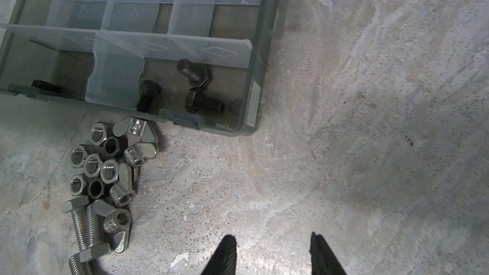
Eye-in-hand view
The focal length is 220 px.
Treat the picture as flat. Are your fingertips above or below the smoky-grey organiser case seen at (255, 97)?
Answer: Below
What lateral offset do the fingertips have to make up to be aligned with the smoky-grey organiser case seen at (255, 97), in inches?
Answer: Left 0.4 in
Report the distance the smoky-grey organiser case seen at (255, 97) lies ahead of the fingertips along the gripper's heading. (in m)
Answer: Around 0.115 m
